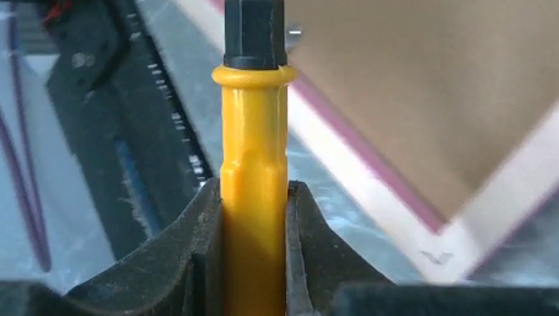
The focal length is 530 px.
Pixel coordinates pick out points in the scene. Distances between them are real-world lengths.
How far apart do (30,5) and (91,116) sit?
12.1cm

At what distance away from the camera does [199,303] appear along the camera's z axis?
0.089m

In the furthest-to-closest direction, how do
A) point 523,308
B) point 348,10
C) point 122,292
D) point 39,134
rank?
point 39,134 → point 348,10 → point 122,292 → point 523,308

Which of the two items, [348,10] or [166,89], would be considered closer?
[348,10]

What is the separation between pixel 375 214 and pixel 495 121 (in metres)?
0.056

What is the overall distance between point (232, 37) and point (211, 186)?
0.041m

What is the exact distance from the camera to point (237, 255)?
0.121 m

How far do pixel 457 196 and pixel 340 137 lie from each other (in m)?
0.049

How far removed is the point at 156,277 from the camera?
8.2 cm

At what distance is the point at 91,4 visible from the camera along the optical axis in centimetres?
34.4

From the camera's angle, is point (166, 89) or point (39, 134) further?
point (39, 134)

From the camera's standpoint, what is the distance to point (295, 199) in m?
0.126

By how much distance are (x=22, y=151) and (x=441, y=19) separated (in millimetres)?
401

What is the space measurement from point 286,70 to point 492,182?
90mm

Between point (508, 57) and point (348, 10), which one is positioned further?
point (348, 10)

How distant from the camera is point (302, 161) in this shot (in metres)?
0.251

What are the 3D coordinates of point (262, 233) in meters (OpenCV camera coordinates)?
(-0.004, 0.017, 0.121)

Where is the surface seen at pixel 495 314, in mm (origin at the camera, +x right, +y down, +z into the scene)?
(13, 10, 33)

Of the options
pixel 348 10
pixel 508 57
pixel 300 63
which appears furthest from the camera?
pixel 300 63

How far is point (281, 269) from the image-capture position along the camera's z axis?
12.2cm

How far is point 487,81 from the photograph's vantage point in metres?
0.177

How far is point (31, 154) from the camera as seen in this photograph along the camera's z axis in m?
0.452

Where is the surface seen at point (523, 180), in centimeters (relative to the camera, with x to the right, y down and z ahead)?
(7.5, 0.7, 16.4)
